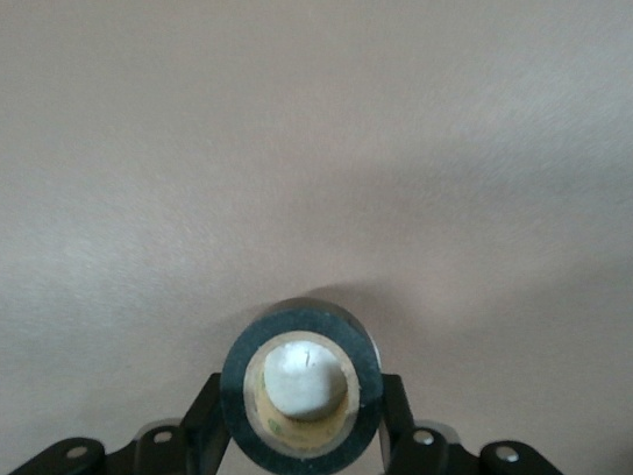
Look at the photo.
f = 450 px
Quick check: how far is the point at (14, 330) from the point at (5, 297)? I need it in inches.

Roughly 0.5 inches.

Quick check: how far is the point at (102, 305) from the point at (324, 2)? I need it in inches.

Roughly 5.6 inches.

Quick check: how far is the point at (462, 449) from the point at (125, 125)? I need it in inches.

Roughly 6.3 inches.

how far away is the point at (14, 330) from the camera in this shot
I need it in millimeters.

About 179 millimeters.

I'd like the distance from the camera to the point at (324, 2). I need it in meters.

I'd say 0.170 meters.

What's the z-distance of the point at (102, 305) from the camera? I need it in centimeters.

17.7 centimeters.

